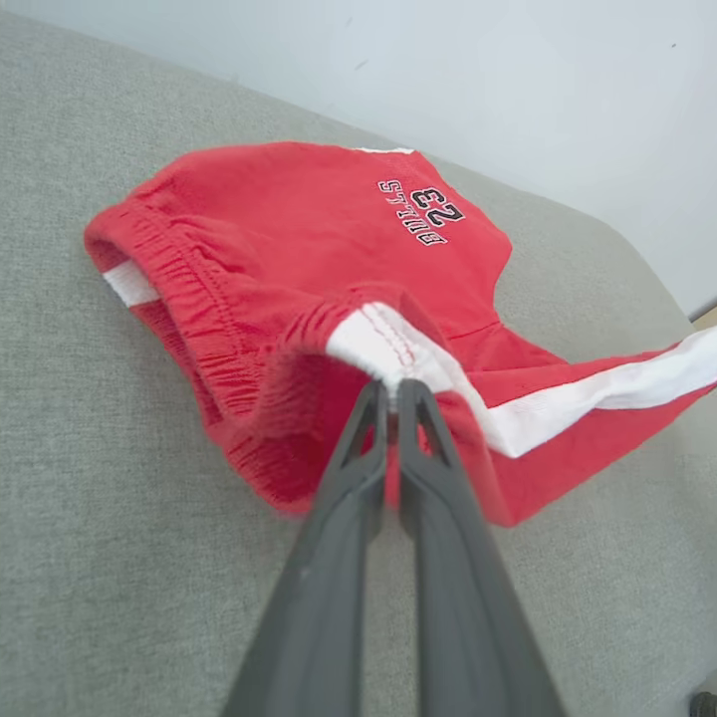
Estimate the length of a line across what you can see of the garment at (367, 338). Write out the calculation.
Real size ≈ 23.1 cm
Endpoints: (89, 224), (634, 448)
Size in the image = √((634 − 89)² + (448 − 224)²) = 589 px
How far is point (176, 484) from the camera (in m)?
0.17
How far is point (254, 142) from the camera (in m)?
0.31
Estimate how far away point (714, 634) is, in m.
0.30
